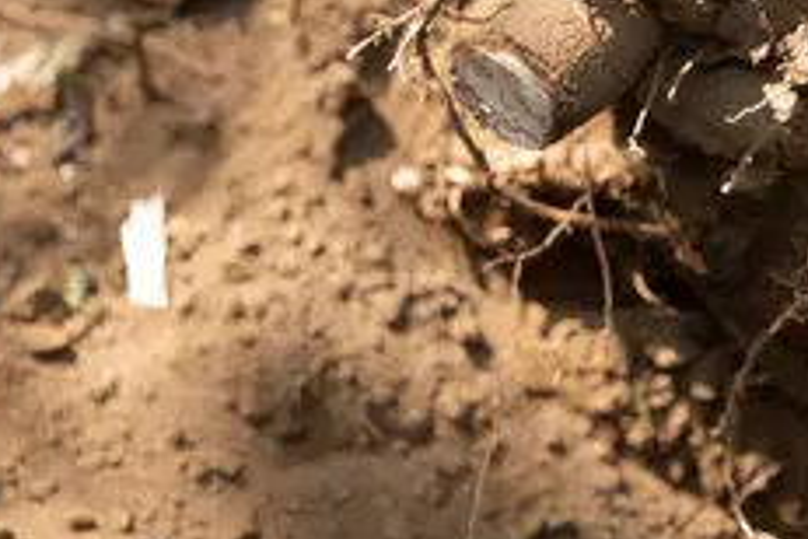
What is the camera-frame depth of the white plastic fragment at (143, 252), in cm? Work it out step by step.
Edges: (143, 197), (144, 308)
True size across the view: about 11.4 cm
Apparent size = sqrt((144 - 143)^2 + (308 - 197)^2) = 111 px
Focal length: about 2510 px
Distance = focal length * true size / apparent size = 2510 * 11.4 / 111 = 257.8 cm
